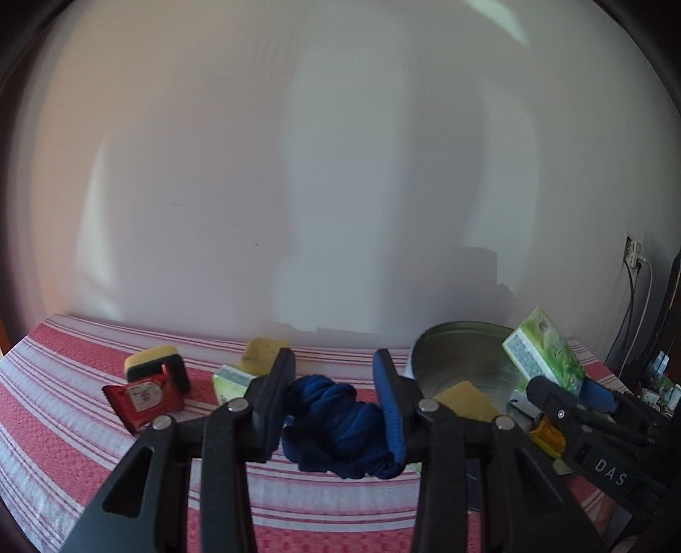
Question: In terms of depth, which comes first from the camera: pixel (542, 233) or the blue cloth at (340, 430)?
Answer: The blue cloth at (340, 430) is nearer.

Question: In terms of depth, which comes first from the camera: pixel (194, 484) or pixel (284, 165)?
Answer: Pixel (194, 484) is nearer.

Question: In terms of depth, which comes first from the camera: pixel (366, 453) or pixel (499, 301)?
Answer: Pixel (366, 453) is nearer.

Question: In terms of depth, which comes first from the camera: pixel (372, 141) or pixel (157, 297)?
Answer: Pixel (372, 141) is nearer.

Question: how far apart pixel (284, 165) and the blue cloth at (340, 430)
Answer: Around 0.282 metres, point to point.

Question: I need the actual distance from pixel (366, 453) to pixel (542, 233), not the on-screen one.
Answer: approx 0.442 metres

